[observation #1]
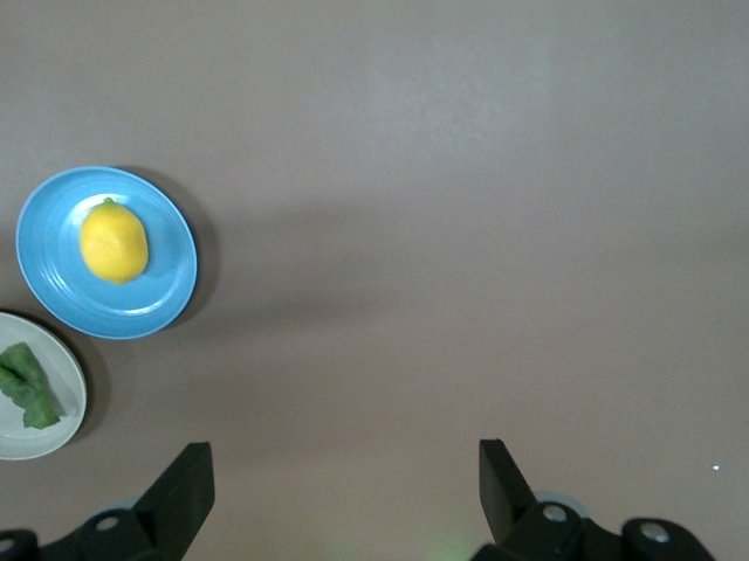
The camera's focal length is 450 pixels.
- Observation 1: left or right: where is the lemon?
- left
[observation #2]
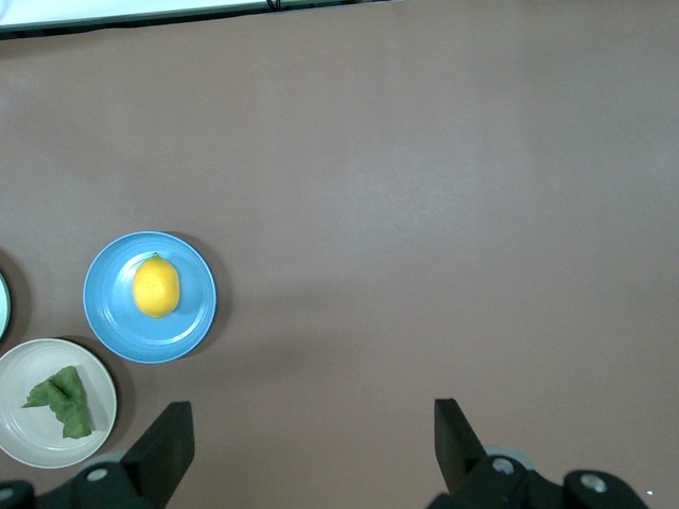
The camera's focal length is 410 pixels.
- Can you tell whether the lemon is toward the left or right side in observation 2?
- left
